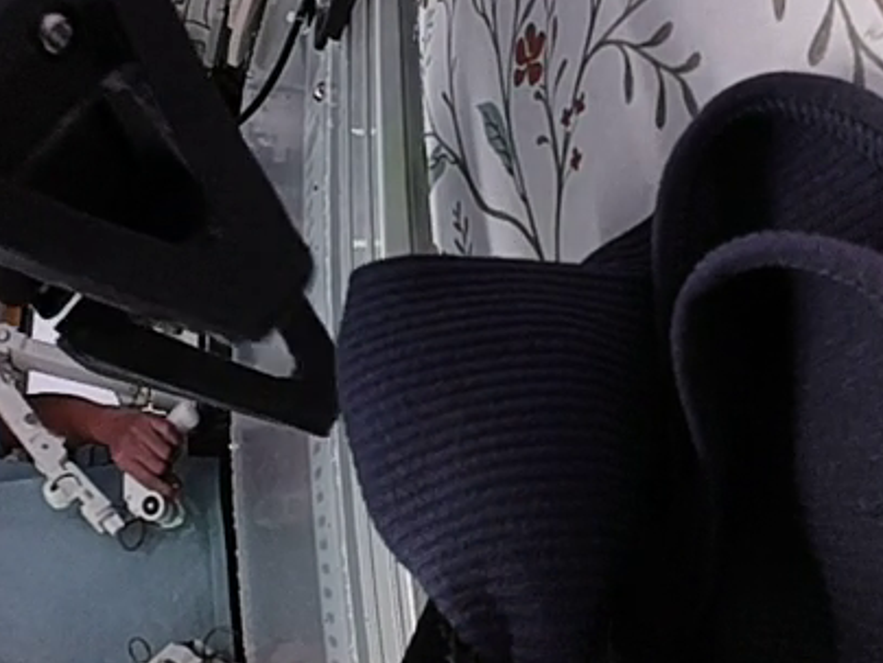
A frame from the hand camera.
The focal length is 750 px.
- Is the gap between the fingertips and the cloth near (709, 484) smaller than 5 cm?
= yes
